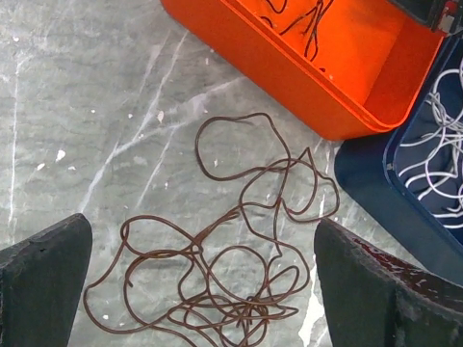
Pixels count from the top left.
<question>right or left: where does the orange tray at x=346, y=74 have to go to get to the dark blue tray at x=461, y=255?
A. right
B. left</question>
<answer>A. right</answer>
<question>In the picture, does the path from the dark blue tray at x=461, y=255 to the orange tray at x=346, y=74 go down or up?
A. up
B. down</question>
<answer>A. up</answer>
